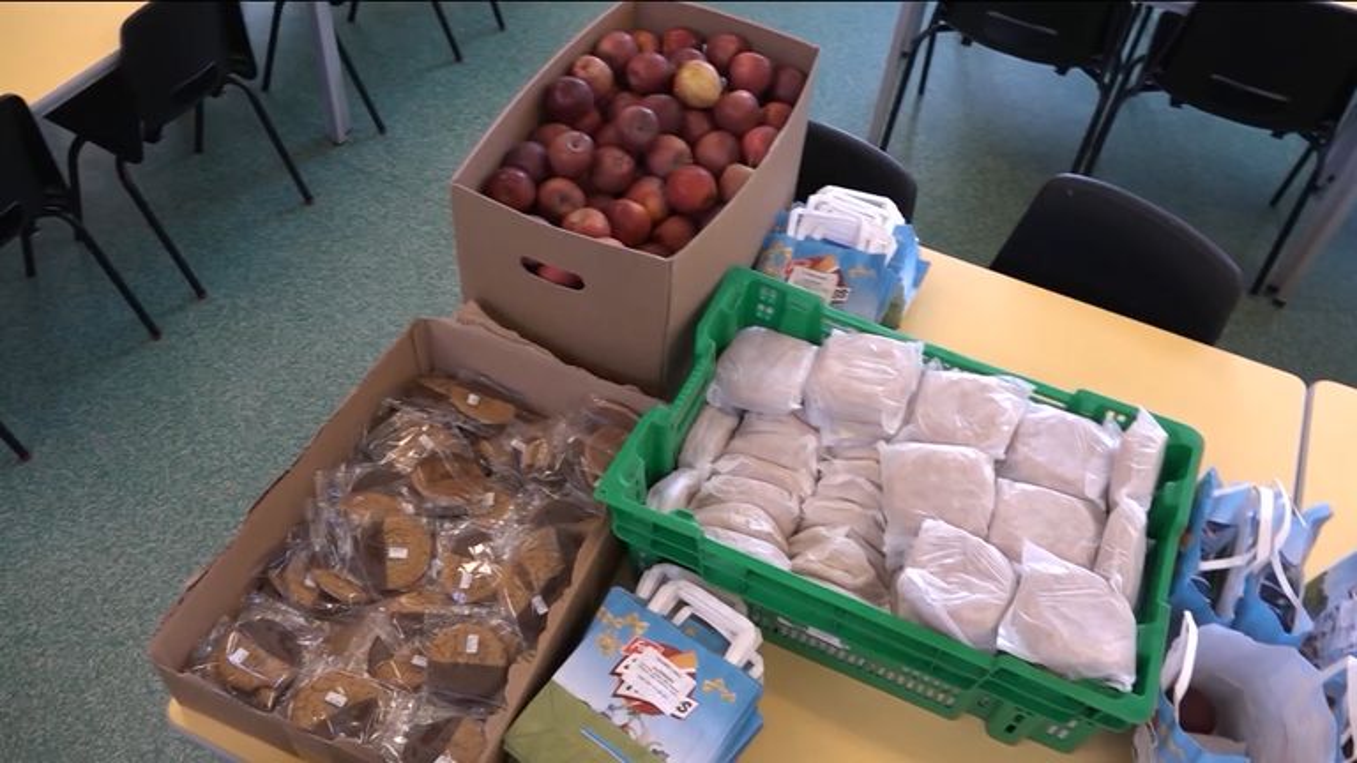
**Question:** how long is the chair backrest seen at 1122,258 actually, not in the image
(in m) Reply in plain English.
**Answer:** around 0.35 meters

**Question:** Work out how long the white plastic bag seen at 1069,622 is. (in m) Reply in plain English.
**Answer:** It measures roughly 0.16 meters.

**Question:** Need to know the nearer one: the stack of apples seen at 651,136 or the chair leg seen at 158,228. Reply in plain English.
**Answer:** The stack of apples is closer to the camera.

**Question:** Could you tell me the width of the white plastic bag seen at 1069,622? (in m) Reply in plain English.
**Answer:** Close to 0.11 meters.

**Question:** To pick up the stack of apples seen at 651,136, how wide is it across? (in m) Reply in plain English.
**Answer:** It's about 0.30 meters across.

**Question:** Width of the green plastic crate seen at 879,629 please. (in m) Reply in plain English.
**Answer:** About 0.37 meters.

